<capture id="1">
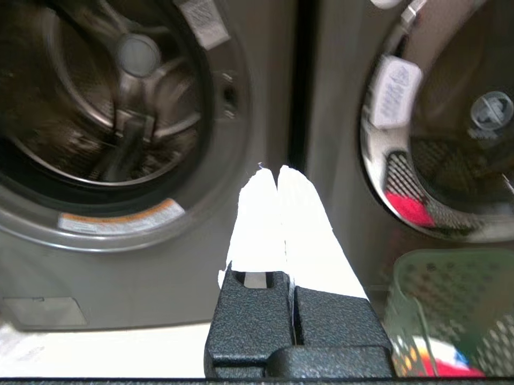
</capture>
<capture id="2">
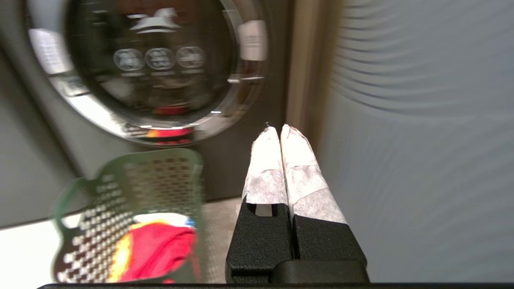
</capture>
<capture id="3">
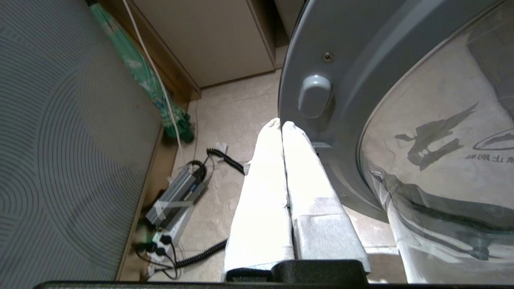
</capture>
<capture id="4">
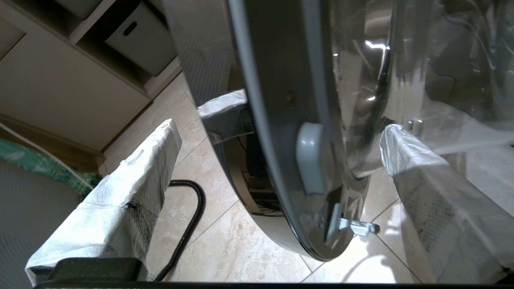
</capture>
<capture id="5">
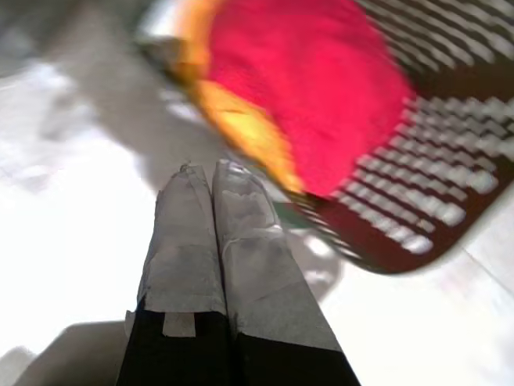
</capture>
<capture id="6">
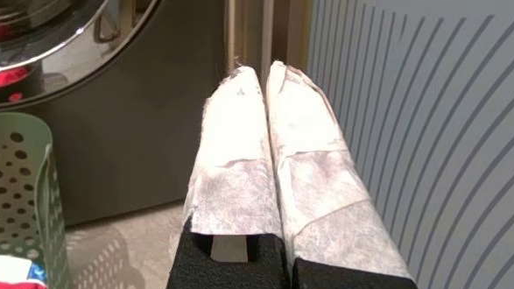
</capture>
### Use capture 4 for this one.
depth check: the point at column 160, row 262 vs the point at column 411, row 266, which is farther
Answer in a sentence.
The point at column 160, row 262 is further away.

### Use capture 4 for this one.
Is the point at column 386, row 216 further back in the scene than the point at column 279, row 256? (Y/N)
N

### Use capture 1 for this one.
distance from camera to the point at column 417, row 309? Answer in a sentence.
The point at column 417, row 309 sits about 49.6 centimeters away.

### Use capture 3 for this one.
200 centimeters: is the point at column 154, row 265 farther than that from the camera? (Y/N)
N

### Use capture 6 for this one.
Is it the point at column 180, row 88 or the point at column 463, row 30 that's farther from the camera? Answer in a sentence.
The point at column 180, row 88 lies farther out.

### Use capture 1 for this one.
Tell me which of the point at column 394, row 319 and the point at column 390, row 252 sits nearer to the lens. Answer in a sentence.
The point at column 394, row 319 is closer to the camera.

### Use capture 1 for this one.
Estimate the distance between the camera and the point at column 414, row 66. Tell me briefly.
Estimated at 47.3 centimeters.

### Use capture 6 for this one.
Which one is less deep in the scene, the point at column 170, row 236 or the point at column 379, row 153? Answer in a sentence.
The point at column 379, row 153 is closest.

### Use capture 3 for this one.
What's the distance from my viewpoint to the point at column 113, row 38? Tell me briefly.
About 96.8 centimeters from the camera.

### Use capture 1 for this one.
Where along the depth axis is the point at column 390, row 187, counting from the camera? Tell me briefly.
Somewhere near 58.9 centimeters.

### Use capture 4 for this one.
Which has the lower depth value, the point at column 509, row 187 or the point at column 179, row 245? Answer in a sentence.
The point at column 509, row 187 is in front.

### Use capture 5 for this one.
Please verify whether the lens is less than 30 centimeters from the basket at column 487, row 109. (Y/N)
N

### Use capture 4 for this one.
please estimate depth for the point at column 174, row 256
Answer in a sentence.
The point at column 174, row 256 sits about 108.8 centimeters away.

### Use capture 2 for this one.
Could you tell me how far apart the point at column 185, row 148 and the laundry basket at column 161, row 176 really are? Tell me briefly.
Approximately 11.4 centimeters.

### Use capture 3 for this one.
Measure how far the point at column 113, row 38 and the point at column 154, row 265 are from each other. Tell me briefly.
Just about 85.2 centimeters.

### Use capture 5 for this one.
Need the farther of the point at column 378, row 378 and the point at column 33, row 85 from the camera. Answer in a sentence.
That's the point at column 378, row 378.

